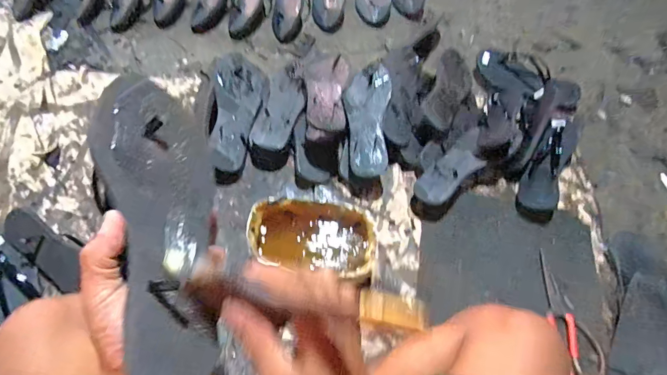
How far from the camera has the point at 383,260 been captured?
681 mm

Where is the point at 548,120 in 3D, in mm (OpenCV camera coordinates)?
(408, -127, 744)

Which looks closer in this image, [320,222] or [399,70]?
[320,222]

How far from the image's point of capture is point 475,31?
3.157 ft

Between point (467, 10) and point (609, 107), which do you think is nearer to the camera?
point (609, 107)

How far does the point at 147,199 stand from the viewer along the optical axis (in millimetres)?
300

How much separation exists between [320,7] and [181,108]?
0.70 m

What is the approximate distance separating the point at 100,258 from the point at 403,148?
571mm

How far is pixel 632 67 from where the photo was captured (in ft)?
3.05

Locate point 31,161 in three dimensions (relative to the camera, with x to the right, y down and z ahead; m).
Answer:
(-0.545, -0.047, 0.706)

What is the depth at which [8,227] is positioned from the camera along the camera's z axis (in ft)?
2.00

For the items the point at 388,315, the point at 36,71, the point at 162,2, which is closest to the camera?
the point at 388,315

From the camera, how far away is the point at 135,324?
26.3cm

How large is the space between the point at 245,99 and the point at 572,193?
63.8 cm

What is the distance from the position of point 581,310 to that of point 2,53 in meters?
1.22

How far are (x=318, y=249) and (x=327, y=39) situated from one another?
0.54 m

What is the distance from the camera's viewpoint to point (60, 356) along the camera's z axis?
1.179ft

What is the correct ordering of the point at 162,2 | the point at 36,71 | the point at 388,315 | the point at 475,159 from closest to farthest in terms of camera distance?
the point at 388,315, the point at 475,159, the point at 36,71, the point at 162,2

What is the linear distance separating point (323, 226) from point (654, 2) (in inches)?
42.30

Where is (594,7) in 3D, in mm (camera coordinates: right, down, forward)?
(645, -444, 966)

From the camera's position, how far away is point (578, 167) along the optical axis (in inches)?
30.10

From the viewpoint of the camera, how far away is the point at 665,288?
0.64 meters

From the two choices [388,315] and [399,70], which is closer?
[388,315]
